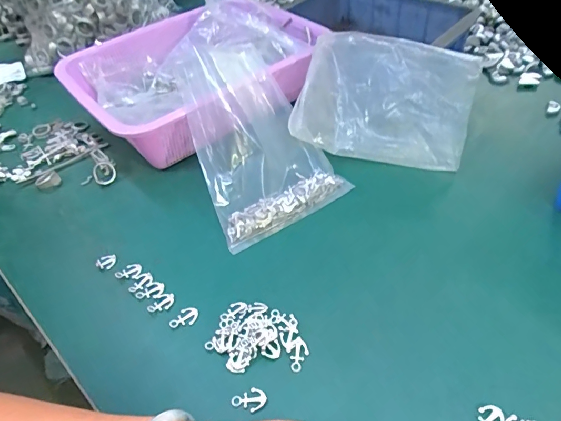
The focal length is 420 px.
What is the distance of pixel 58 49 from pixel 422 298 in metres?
0.63

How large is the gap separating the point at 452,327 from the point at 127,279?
0.28 m

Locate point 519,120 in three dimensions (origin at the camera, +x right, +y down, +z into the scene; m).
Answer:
(0.293, -0.111, 0.513)

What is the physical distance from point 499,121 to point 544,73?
0.12m

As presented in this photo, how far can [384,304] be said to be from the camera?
1.172 feet

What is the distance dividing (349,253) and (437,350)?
0.11m

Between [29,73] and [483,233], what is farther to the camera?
[29,73]

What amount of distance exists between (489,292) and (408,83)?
9.07 inches

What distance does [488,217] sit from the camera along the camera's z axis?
1.346 ft

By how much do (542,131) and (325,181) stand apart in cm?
27.2

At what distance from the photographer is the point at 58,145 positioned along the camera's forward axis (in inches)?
20.86

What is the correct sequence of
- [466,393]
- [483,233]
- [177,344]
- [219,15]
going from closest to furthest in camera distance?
[466,393] → [177,344] → [483,233] → [219,15]

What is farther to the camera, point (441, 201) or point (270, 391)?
point (441, 201)

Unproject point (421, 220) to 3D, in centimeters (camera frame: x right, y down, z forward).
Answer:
(14.1, 1.0, 41.6)

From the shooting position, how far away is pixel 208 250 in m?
0.40

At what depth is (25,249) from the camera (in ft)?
1.40

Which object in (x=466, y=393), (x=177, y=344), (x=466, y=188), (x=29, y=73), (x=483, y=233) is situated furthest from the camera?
(x=29, y=73)

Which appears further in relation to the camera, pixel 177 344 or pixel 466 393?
pixel 177 344

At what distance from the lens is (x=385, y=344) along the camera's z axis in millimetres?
331

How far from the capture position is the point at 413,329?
33.7 centimetres

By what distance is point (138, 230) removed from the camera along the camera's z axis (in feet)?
1.42

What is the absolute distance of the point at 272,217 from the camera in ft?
1.36

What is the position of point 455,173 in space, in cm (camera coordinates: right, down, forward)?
(18.9, -4.0, 45.1)
